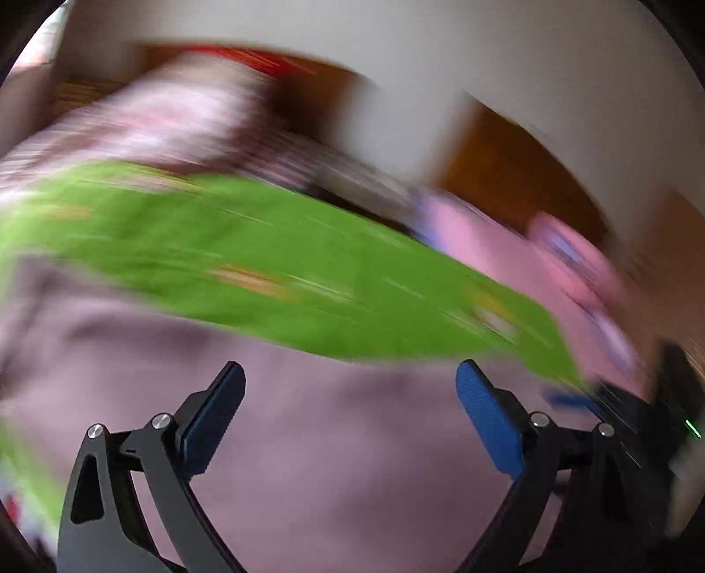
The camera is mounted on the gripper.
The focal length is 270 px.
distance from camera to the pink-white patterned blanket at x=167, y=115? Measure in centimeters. 69.8 centimeters from the camera.
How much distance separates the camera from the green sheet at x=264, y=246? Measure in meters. It's about 0.312 meters away.
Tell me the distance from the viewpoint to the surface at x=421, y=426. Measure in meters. Roughly 0.220 meters from the viewpoint.
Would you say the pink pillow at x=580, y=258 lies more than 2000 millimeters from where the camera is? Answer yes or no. no
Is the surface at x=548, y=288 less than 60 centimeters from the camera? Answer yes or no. no
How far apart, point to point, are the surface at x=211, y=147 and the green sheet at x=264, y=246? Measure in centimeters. The distance is about 65.4 centimeters.
